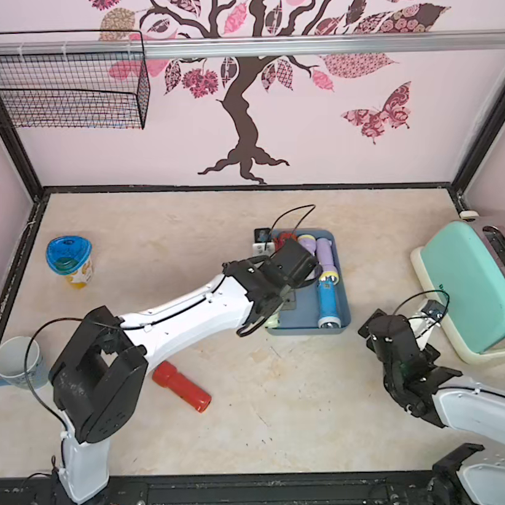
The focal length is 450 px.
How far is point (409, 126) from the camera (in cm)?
116.8
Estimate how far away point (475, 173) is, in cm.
121.2
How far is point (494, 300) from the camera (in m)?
0.807
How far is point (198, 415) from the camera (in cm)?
84.3
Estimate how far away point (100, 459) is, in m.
0.601
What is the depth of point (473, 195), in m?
1.247
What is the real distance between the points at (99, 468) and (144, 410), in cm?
25.6
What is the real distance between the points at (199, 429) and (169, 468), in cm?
8.2
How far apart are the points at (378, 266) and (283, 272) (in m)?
0.491
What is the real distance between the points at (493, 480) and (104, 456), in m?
0.520
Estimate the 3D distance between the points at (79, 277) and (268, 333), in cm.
43.1
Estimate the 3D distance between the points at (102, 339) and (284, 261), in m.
0.288
